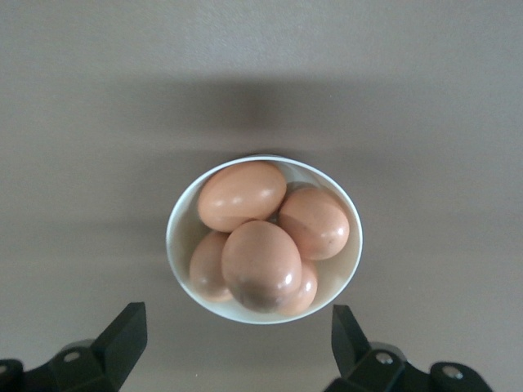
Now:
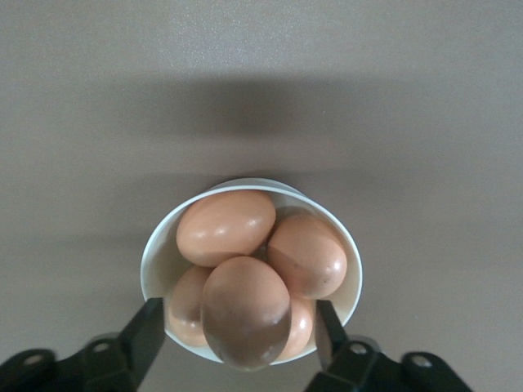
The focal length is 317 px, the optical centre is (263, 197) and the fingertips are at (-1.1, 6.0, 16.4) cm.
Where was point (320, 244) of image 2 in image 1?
[326, 210]
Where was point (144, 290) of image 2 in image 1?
[169, 251]
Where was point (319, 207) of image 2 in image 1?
[325, 176]
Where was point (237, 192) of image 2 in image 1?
[251, 164]
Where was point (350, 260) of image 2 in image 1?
[352, 227]
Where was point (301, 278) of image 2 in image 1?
[309, 239]
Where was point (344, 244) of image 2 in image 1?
[347, 212]
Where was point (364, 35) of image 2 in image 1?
[368, 27]
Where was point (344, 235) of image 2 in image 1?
[347, 204]
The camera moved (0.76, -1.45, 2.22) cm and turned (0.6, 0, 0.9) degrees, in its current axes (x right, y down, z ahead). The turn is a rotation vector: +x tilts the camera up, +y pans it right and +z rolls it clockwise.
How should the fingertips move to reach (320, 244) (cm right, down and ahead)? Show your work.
Same point in image 1: (326, 210)
Lens distortion: small
Without the rotation = (326, 210) rotated by (-0.6, 0, -0.9) degrees = (326, 212)
Disparity in y = 212 − 244 = -32 px
Pixels from centre = 212 − 197 = 15 px
Depth = (focal length × move down − pixels from centre × move ahead) / disparity = (317 × (-1.45) − 15 × 2.22) / (-32) = (-459.65 − 33.3) / (-32) = -492.95 / (-32) = 15.4 cm
Right of the camera = (x − centre x) × depth / focal length = (320 − 263) × 15.4 / 317 = 2.8 cm
Down from the camera = (y − centre y) × depth / focal length = (244 − 197) × 15.4 / 317 = 2.3 cm
Offset = (right, down, depth) − fingertips = (2.8, 2.3, 15.4) − (-1.1, 6.0, 16.4) = (3.9, -3.7, -1.0) cm
If I closed now, would that point be between the fingertips? no
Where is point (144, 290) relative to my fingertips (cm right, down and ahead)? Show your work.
Same point in image 1: (169, 251)
Lens distortion: small
Without the rotation = (169, 251) rotated by (-0.6, 0, -0.9) degrees = (170, 256)
Disparity in y = 256 − 290 = -34 px
Pixels from centre = 256 − 197 = 59 px
Depth = (focal length × move down − pixels from centre × move ahead) / disparity = (317 × (-1.45) − 59 × 2.22) / (-34) = (-459.65 − 130.98) / (-34) = -590.63 / (-34) = 17.4 cm
Right of the camera = (x − centre x) × depth / focal length = (144 − 263) × 17.4 / 317 = -6.5 cm
Down from the camera = (y − centre y) × depth / focal length = (290 − 197) × 17.4 / 317 = 5.1 cm
Offset = (right, down, depth) − fingertips = (-6.5, 5.1, 17.4) − (-1.1, 6.0, 16.4) = (-5.4, -0.9, 1.0) cm
If I closed now, would that point be between the fingertips? no
